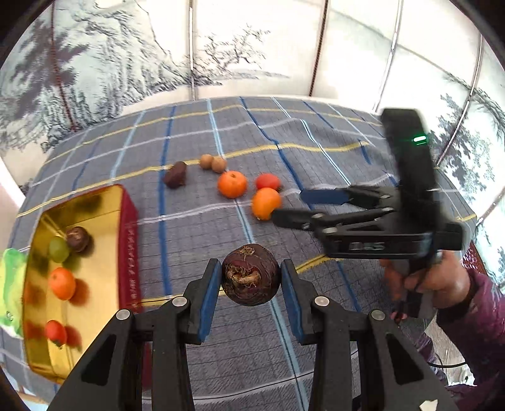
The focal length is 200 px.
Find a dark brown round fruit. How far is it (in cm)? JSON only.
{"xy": [251, 271], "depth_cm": 10.7}
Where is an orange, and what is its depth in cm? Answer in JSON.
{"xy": [267, 199], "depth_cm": 22.9}
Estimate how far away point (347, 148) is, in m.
0.377
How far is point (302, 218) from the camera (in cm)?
15.5
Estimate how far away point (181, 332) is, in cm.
6.0
